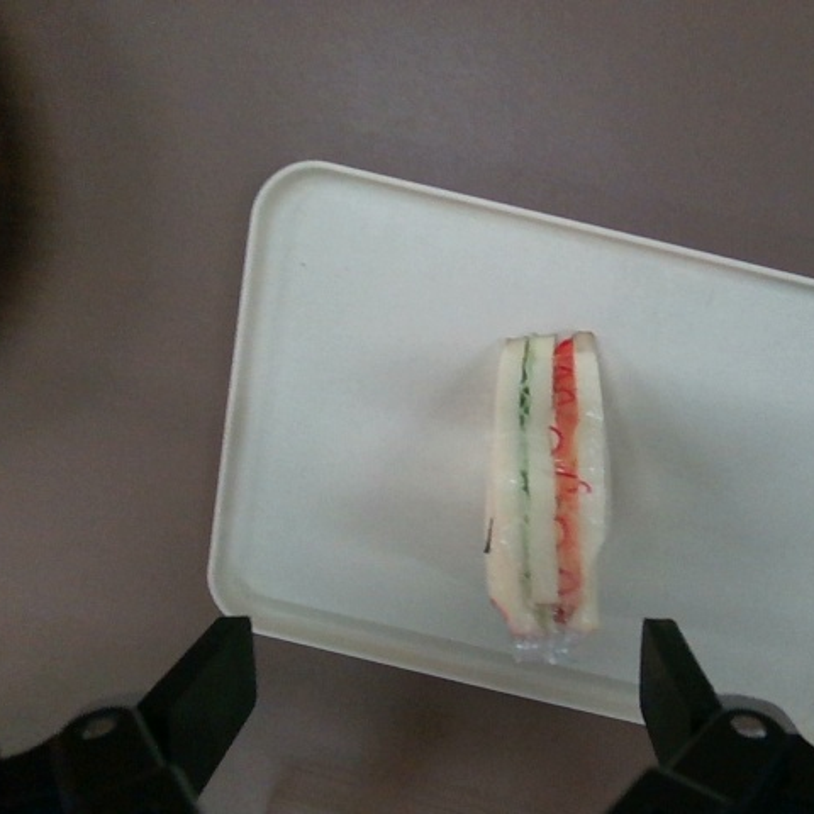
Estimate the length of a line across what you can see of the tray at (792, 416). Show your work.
True size ~ 26.9 cm
Edge pixels: (528, 696), (638, 237)
Apparent size = sqrt((638 - 528)**2 + (696 - 237)**2) = 472 px
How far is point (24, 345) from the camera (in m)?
0.355
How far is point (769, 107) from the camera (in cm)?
30.5
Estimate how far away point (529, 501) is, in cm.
29.2
